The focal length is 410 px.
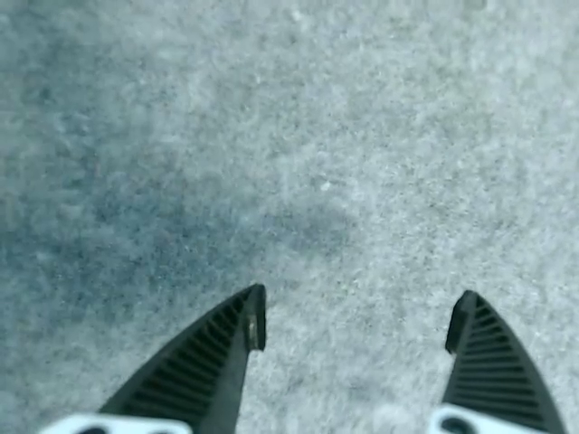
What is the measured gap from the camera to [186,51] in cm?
16.3

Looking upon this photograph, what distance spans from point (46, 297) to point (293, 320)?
3.53 inches

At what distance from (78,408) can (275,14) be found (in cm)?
16.8

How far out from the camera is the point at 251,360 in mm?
154

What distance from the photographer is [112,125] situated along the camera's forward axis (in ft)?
0.514

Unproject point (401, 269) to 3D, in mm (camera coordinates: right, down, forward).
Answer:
(41, 21, 165)

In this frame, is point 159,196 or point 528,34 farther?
point 528,34

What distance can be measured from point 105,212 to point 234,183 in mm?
49

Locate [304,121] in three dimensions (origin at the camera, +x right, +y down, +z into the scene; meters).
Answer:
(0.002, -0.039, 0.167)

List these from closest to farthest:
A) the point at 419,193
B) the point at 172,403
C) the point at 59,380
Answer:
the point at 172,403
the point at 59,380
the point at 419,193

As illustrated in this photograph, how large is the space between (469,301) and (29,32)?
183mm

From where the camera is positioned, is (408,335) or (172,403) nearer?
(172,403)

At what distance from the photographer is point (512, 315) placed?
169 millimetres

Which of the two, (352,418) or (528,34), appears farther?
(528,34)

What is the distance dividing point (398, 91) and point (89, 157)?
0.416ft

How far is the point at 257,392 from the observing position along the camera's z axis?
0.500ft

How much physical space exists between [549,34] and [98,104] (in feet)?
0.651

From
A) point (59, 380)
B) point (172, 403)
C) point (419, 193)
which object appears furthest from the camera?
point (419, 193)

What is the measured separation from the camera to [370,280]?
163 millimetres

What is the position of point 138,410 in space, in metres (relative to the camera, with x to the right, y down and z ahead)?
(-0.031, 0.037, 0.078)

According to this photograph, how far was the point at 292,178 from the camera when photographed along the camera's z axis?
0.164 metres

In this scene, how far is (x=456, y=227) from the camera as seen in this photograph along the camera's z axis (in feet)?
0.560

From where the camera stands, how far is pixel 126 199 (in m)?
0.154
